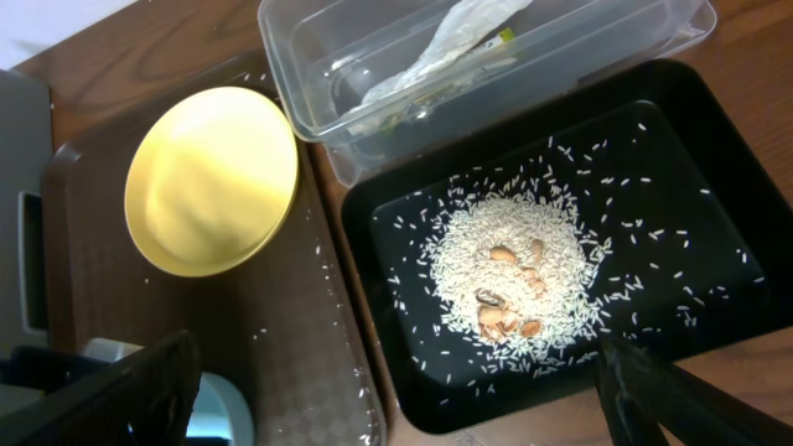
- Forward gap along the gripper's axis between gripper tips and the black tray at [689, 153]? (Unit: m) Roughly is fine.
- 0.22 m from the fingertips.
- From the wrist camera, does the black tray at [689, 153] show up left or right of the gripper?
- Right, no doubt.
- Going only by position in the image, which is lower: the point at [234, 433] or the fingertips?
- In the image, the point at [234, 433] appears lower than the fingertips.
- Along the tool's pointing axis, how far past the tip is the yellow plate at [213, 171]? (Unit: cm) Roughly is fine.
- It's 30 cm.
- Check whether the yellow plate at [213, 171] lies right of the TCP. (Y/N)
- N
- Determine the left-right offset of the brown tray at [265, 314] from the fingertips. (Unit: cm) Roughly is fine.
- Looks like 11 cm to the left.
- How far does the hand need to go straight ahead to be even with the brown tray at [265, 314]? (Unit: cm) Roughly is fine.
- Still 21 cm.
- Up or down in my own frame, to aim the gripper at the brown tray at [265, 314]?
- In the end effector's frame, the vertical direction toward the brown tray at [265, 314] is down.
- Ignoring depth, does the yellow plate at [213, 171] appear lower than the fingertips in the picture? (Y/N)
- N.
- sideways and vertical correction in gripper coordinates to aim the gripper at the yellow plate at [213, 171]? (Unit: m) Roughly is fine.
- Move the gripper 0.18 m to the left and 0.05 m down.
